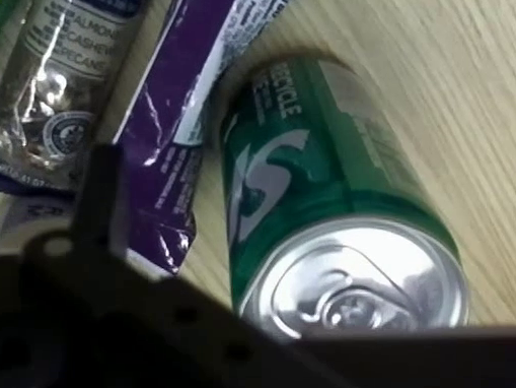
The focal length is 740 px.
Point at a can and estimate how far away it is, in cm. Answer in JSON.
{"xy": [345, 257], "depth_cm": 17.0}
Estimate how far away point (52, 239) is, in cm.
11.7
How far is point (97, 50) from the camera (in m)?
0.239
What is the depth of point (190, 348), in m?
0.087
